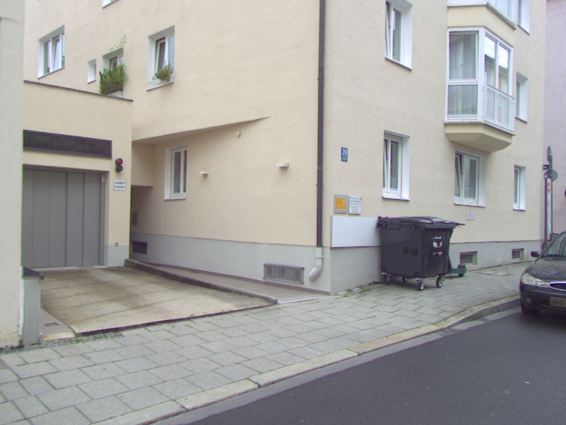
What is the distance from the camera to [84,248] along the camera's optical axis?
10.6 meters

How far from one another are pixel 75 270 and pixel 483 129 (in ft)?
32.8

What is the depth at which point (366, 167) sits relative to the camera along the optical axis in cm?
956

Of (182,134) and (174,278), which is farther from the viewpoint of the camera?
(182,134)

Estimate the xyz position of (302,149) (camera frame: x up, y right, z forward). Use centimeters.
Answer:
(115, 35, 923)

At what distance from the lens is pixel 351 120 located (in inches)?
361

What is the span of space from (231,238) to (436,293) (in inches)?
169

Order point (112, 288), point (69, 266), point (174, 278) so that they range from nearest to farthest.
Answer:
point (112, 288), point (174, 278), point (69, 266)

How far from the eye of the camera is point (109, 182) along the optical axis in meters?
10.7

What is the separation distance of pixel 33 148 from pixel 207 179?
3923 millimetres

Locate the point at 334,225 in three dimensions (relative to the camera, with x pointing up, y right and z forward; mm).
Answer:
(-224, 900, 8766)

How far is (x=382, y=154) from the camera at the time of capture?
10004 mm

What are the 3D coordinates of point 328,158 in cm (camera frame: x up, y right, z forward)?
(96, 82, 889)

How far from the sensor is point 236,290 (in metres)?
8.17

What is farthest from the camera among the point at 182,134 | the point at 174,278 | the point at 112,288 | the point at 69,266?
the point at 182,134

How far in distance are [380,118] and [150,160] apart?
6.55m

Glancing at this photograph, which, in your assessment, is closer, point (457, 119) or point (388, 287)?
point (388, 287)

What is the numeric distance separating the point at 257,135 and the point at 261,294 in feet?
11.9

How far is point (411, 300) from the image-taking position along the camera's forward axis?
27.3ft

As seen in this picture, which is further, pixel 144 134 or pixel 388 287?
pixel 144 134

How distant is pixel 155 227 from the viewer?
43.0 ft

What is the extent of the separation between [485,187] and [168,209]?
8841 mm

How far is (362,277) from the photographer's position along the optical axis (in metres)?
9.45
